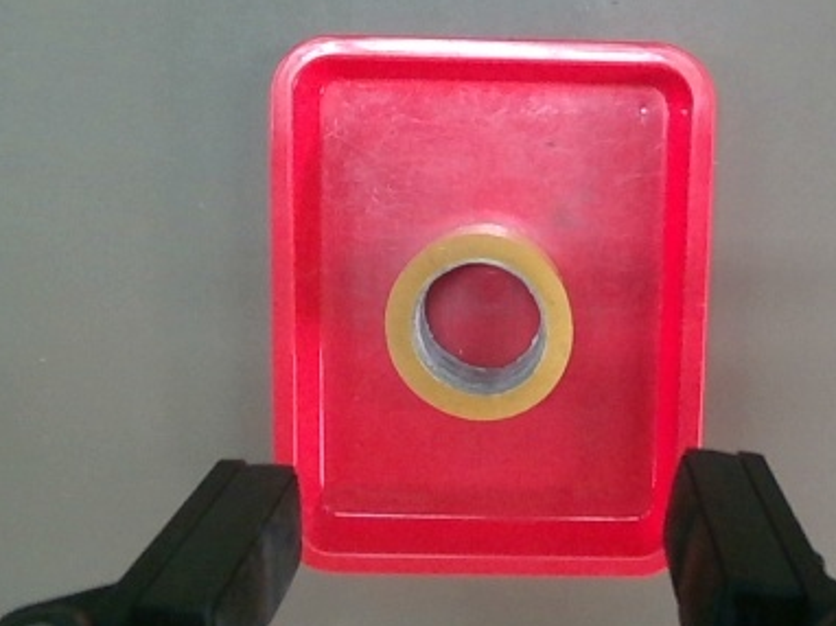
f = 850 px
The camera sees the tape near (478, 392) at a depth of 0.51 m.
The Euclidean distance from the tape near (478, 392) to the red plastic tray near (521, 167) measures 0.14 m.
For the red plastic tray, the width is 0.26 m.
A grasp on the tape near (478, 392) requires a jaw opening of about 0.11 m.
